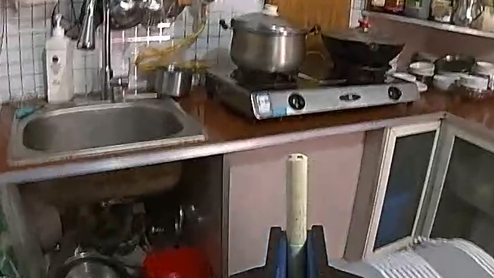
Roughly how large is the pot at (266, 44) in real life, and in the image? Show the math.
True span ≈ 22.9 cm
Opposite edges: (232, 39), (305, 39)
Span in the image = 305 - 232 = 73 px
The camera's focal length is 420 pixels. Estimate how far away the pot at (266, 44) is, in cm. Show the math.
Depth = focal length · true span / span in the image = 420 · 22.9 / 73 = 131.8 cm
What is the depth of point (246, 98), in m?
1.171
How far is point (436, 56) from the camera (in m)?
2.192
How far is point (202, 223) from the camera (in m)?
1.287
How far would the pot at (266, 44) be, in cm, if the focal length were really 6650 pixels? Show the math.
Depth = focal length · true span / span in the image = 6650 · 22.9 / 73 = 2086.1 cm
